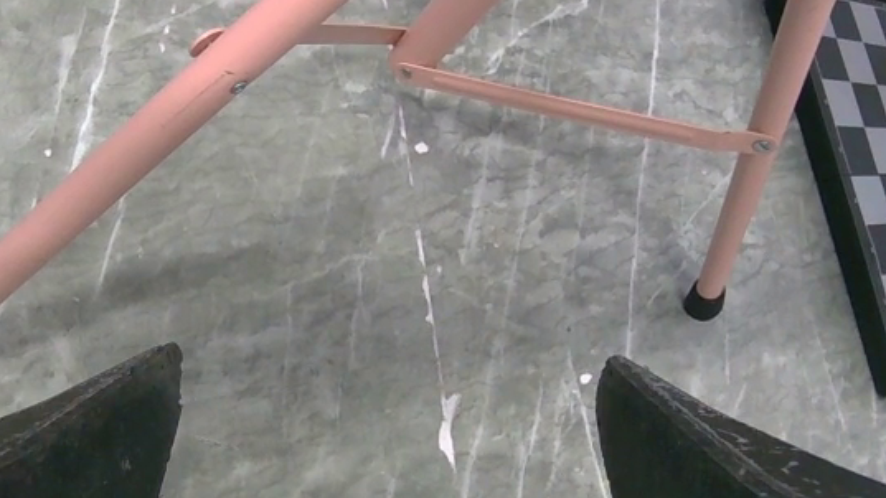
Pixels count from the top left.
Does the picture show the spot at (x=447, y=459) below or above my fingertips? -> below
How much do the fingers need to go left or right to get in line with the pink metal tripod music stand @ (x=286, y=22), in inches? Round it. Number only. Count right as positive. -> -1
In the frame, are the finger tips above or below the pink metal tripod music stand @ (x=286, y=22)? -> below
